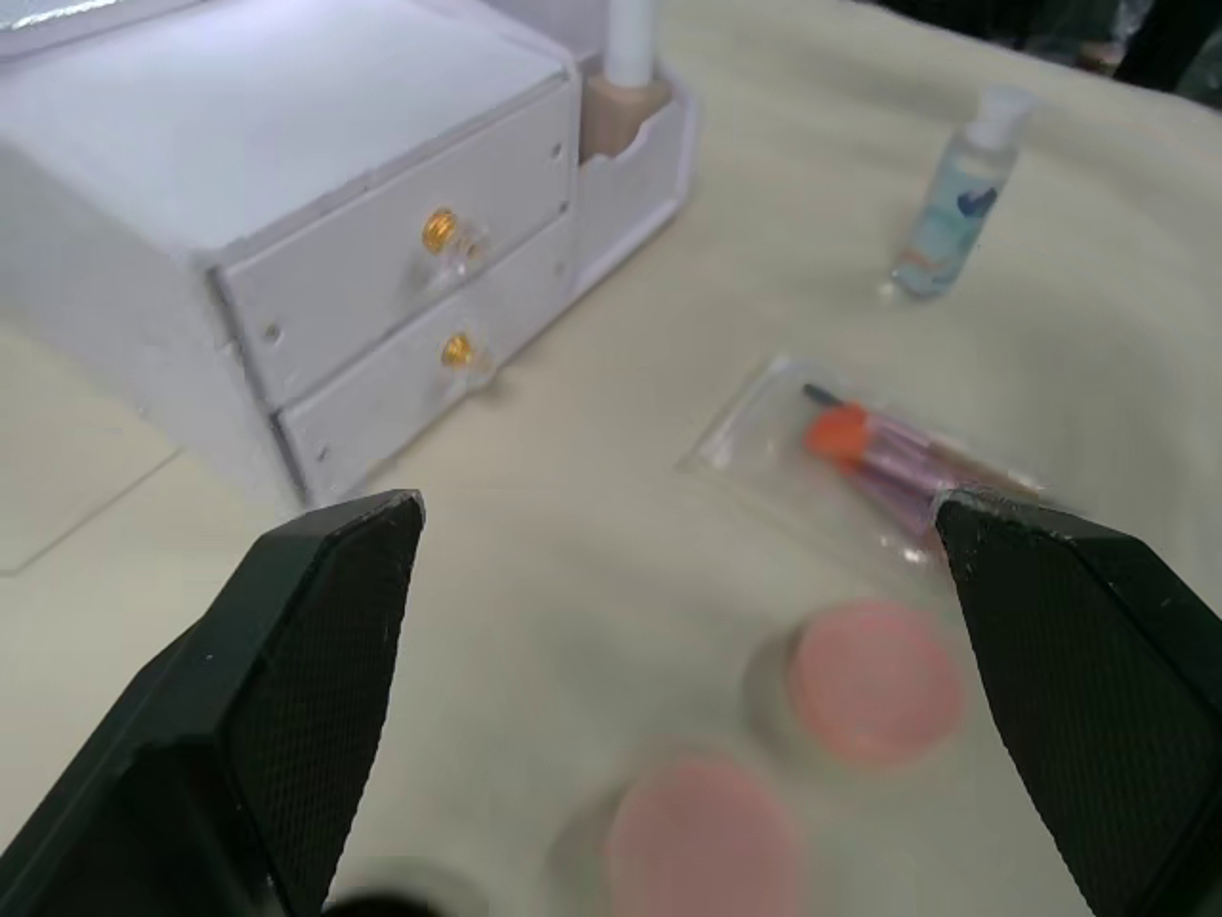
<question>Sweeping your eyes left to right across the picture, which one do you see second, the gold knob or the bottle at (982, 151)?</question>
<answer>the bottle</answer>
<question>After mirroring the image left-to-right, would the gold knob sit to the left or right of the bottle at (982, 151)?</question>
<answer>right</answer>
